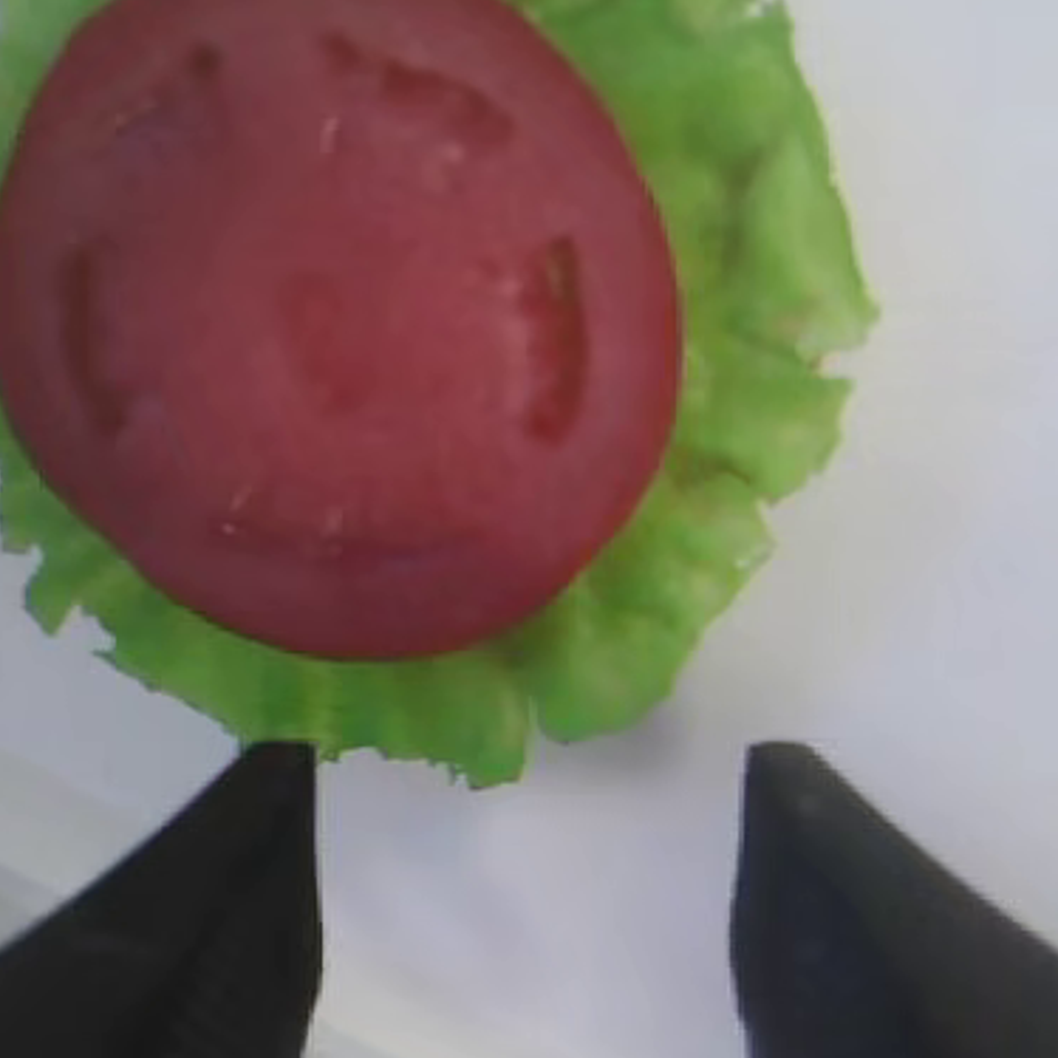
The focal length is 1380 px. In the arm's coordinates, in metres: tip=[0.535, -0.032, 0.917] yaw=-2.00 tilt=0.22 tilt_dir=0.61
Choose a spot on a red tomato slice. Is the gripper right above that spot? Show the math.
Red tomato slice: pixel (332, 306)
Going straight down, the gripper lands at: (607, 642)
Gap right in the picture ≈ -0.031 m
Gap up in the picture ≈ 0.043 m
Picture right, in the arm's axes = (cos(yaw), sin(yaw)) = (cos(-2.00), sin(-2.00)) = (-0.416, -0.909)
Picture up, in the arm's axes = (-sin(yaw), cos(yaw)) = (0.909, -0.416)
Move = gap right × picture right + gap up × picture up = -0.031 × (-0.416, -0.909) + 0.043 × (0.909, -0.416) = (0.052, 0.010) m
Target = tip + move = (0.535, -0.032) + (0.052, 0.010) = (0.587, -0.022) m
Length of the move = √(0.052² + 0.010²) = 0.053 m
Lined up (within 0.02 m)? 0.053 ≥ 0.02, so no
